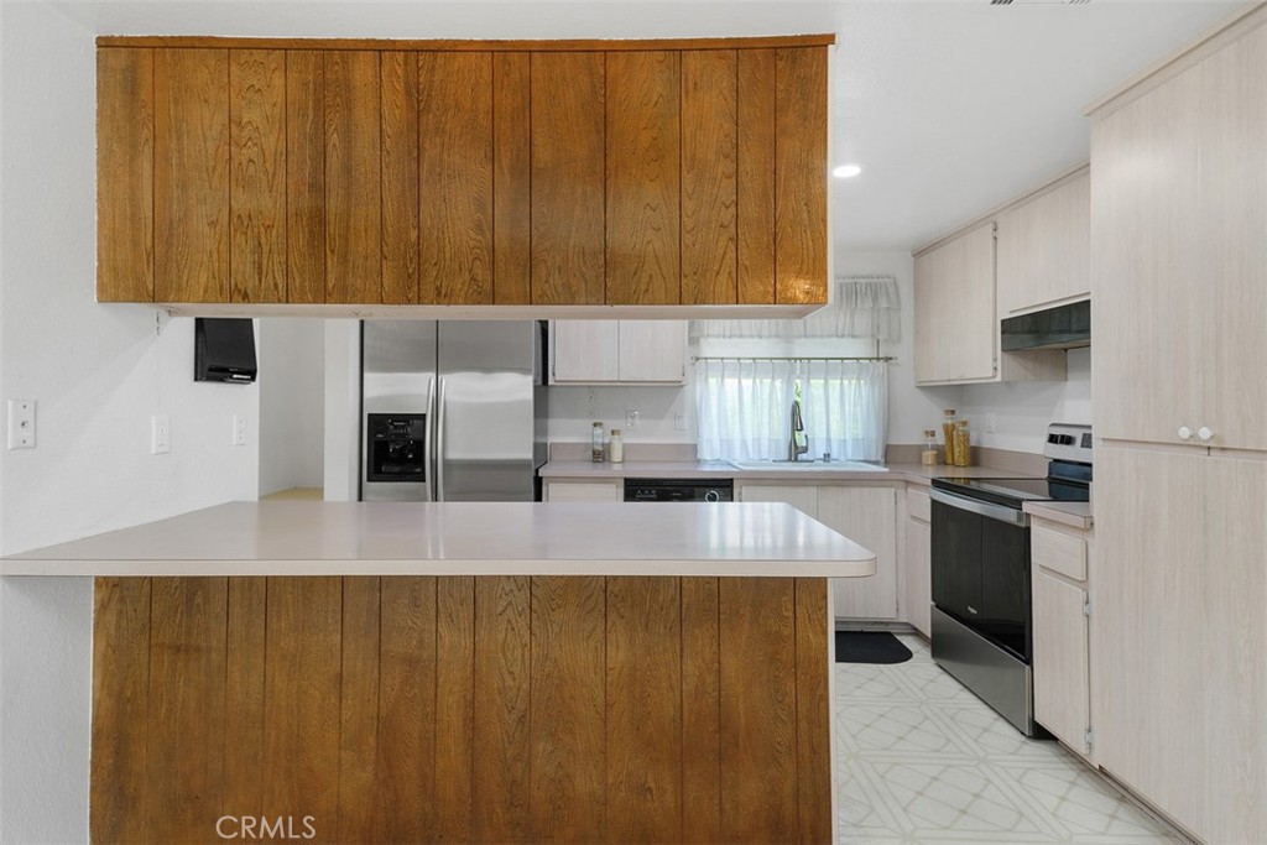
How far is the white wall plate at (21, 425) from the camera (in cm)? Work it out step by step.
Edges: (21, 400), (21, 449)
Real size: about 11.5 cm
Size in pixels = 449 - 400 = 49 px
Focal length: about 630 px
Distance from the camera = focal length * real size / size in pixels = 630 * 11.5 / 49 = 147.9 cm
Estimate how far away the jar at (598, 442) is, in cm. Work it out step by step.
Edges: (598, 421), (597, 462)
Real size: about 26.4 cm
Size in pixels = sqrt((598 - 597)^2 + (462 - 421)^2) = 41 px
Distance from the camera = focal length * real size / size in pixels = 630 * 26.4 / 41 = 405.7 cm
